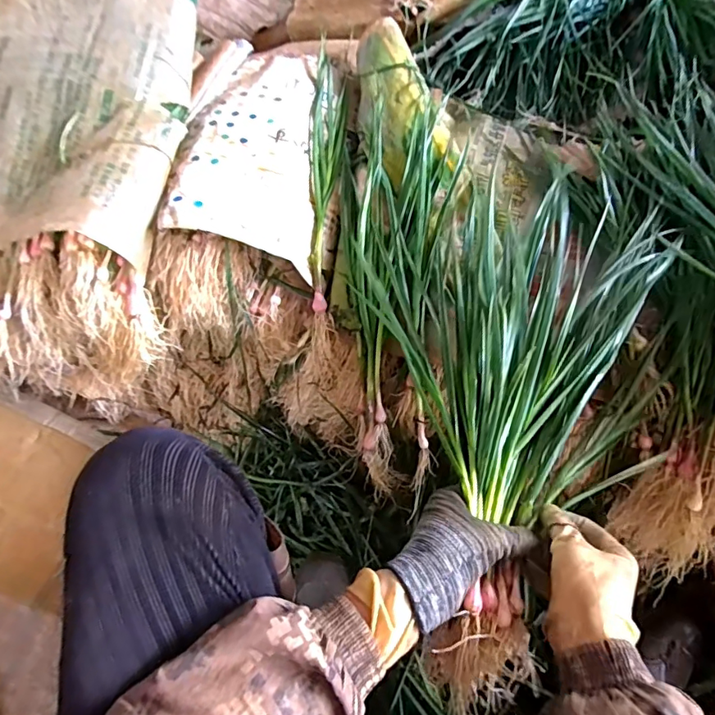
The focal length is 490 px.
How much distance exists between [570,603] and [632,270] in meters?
0.32

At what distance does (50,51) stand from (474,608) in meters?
0.79

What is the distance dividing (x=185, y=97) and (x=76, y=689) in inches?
26.84

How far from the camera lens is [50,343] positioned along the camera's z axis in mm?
604

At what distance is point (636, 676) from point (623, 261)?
374 millimetres

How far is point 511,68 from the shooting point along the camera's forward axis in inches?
32.60

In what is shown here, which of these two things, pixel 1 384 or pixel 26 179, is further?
pixel 1 384

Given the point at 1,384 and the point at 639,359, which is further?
the point at 1,384

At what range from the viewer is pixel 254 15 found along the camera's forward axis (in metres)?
1.18

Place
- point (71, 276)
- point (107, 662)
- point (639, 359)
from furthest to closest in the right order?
point (71, 276) → point (639, 359) → point (107, 662)

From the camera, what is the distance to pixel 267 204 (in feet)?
2.00

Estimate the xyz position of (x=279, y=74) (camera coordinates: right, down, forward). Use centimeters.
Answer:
(-11.8, -42.6, 73.5)

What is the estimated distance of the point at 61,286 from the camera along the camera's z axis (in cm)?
57.2

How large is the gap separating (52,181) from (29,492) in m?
0.40

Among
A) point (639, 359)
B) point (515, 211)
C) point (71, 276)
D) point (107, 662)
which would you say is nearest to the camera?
point (107, 662)

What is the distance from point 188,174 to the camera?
597mm

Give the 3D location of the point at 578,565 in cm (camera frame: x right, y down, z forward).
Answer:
(16.6, 15.6, 36.6)

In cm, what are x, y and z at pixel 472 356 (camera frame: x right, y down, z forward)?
(11.7, -0.1, 49.6)

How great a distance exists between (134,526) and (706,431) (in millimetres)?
511

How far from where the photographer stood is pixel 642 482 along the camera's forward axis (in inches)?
19.64

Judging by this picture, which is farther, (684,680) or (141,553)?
(684,680)

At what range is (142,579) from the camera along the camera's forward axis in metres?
0.32

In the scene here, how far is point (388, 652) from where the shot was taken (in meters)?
0.33
